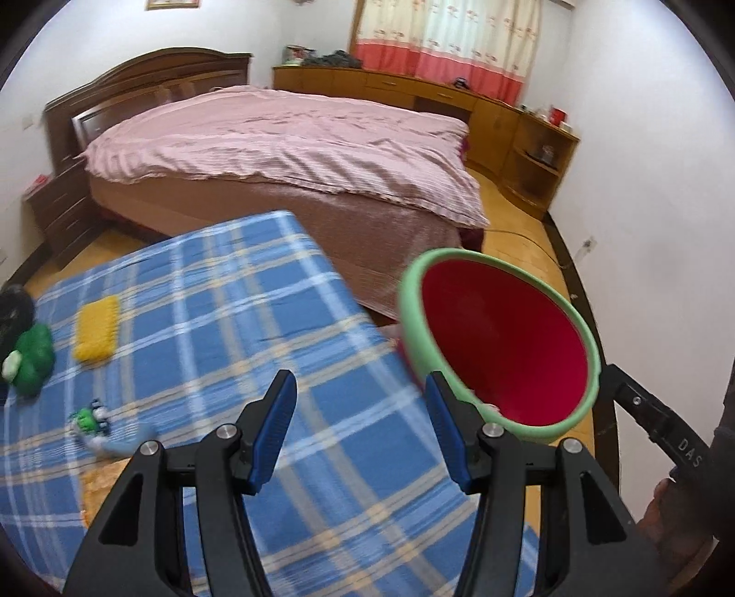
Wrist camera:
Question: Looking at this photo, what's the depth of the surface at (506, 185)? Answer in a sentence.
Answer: The camera sees the surface at (506, 185) at a depth of 207.4 centimeters.

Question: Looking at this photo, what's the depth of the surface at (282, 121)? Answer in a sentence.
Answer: The camera sees the surface at (282, 121) at a depth of 106.4 centimeters.

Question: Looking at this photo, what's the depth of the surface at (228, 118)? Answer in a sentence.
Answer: The camera sees the surface at (228, 118) at a depth of 115.3 centimeters.

